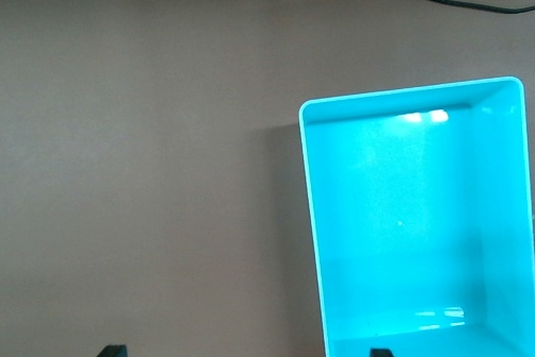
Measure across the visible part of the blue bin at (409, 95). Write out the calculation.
Physical span ≈ 24.8 cm
Edges: (315, 244), (532, 219)
Apparent span = √((532 - 315)² + (244 - 219)²) = 218 px
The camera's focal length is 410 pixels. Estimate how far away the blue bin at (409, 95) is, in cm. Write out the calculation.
Depth = focal length × physical span / apparent span = 410 × 24.8 / 218 = 46.6 cm
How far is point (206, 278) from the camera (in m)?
0.56
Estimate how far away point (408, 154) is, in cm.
53.3
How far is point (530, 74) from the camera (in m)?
0.53
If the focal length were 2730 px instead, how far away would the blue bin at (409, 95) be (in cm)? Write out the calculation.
Depth = focal length × physical span / apparent span = 2730 × 24.8 / 218 = 310.6 cm
